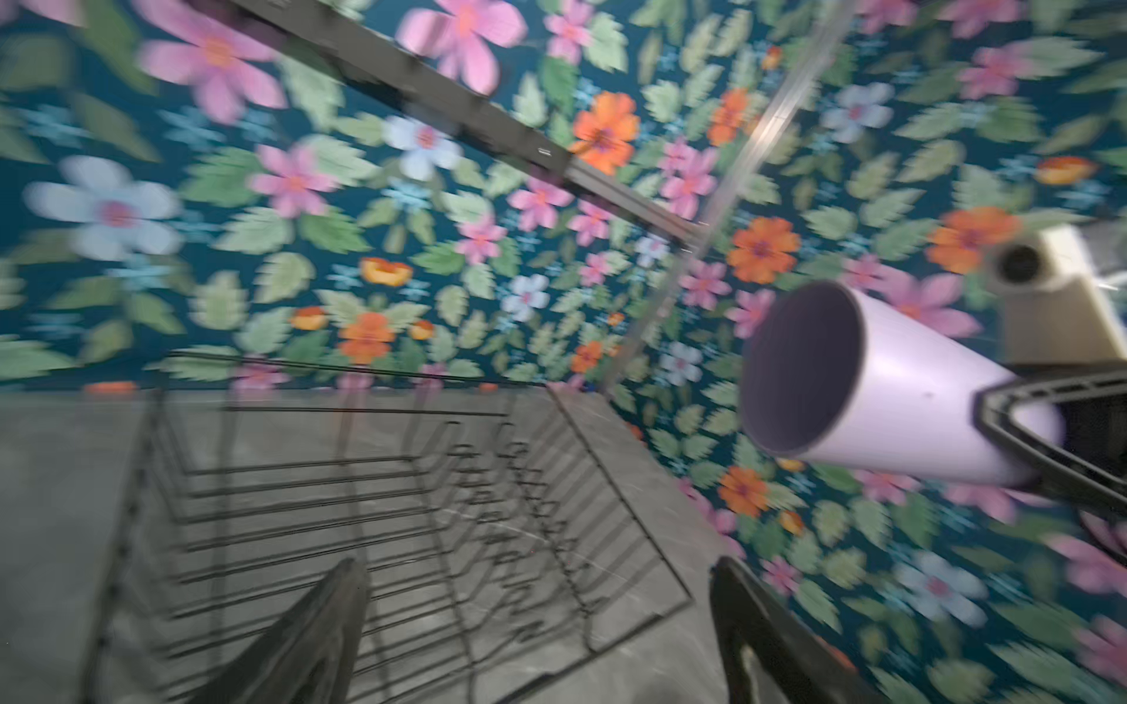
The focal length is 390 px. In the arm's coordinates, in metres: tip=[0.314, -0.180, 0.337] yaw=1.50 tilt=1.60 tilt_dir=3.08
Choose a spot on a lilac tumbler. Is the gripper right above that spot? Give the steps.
Lilac tumbler: at (859, 387)
Where the gripper would land: below the picture
Error right in the picture: about 0.125 m
Error up in the picture: about 0.085 m
Picture right, in the arm's axes = (cos(yaw), sin(yaw)) = (cos(1.50), sin(1.50)) = (0.071, 0.997)
Picture up, in the arm's axes = (-sin(yaw), cos(yaw)) = (-0.997, 0.071)
Move = error right * picture right + error up * picture up = 0.125 * (0.071, 0.997) + 0.085 * (-0.997, 0.071) = (-0.076, 0.131) m
Goal = tip + move = (0.314, -0.180) + (-0.076, 0.131) = (0.238, -0.049) m
Distance to move = sqrt((-0.076)^2 + 0.131^2) = 0.151 m
Lined up (within 0.02 m)? 0.151 >= 0.02, so no
